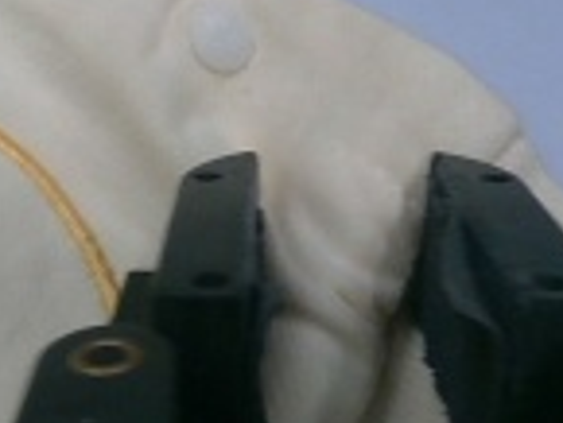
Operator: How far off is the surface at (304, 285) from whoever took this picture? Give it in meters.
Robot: Somewhere near 0.102 m.
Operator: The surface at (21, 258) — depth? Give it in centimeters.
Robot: Close to 10.7 cm.
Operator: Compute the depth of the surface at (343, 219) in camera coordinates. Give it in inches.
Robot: Approximately 4.2 in.
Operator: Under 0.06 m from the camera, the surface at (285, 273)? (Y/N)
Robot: N.
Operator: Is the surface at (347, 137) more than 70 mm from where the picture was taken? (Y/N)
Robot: Y.
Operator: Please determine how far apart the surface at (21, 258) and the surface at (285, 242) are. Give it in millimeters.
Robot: Just about 34 mm.
